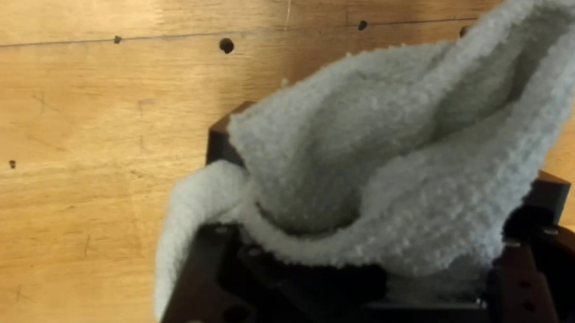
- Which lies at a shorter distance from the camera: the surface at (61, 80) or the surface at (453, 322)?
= surface at (453, 322)
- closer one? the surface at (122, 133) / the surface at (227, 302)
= surface at (227, 302)
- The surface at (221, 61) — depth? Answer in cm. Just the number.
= 25.5
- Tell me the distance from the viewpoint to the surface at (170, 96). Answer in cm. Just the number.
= 26.0
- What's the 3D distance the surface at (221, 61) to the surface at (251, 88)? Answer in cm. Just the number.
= 2.6
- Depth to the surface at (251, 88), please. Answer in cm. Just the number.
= 25.9
